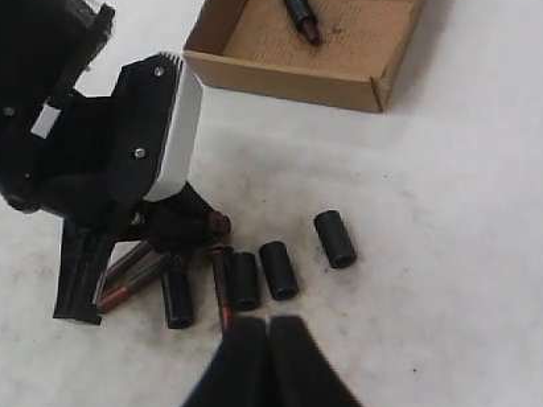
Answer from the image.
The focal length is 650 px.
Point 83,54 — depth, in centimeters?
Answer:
29.3 centimeters or so.
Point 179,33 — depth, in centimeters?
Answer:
55.0 centimeters or so.
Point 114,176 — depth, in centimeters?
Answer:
30.6 centimeters or so.
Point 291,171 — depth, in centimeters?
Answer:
45.2 centimeters or so.
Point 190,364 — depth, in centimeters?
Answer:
40.8 centimeters or so.
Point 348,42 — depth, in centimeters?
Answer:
48.8 centimeters or so.
